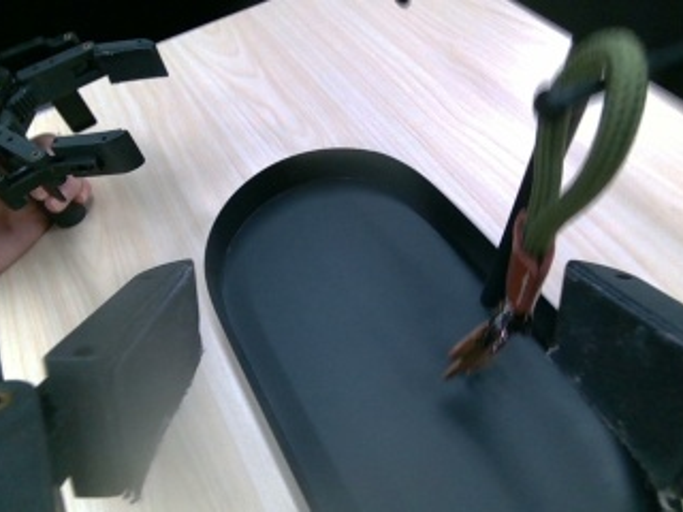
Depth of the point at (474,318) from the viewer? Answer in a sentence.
I'd say 27.1 centimetres.

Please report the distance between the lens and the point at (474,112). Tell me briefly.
37.0 centimetres.

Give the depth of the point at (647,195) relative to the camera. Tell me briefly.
Roughly 31.4 centimetres.

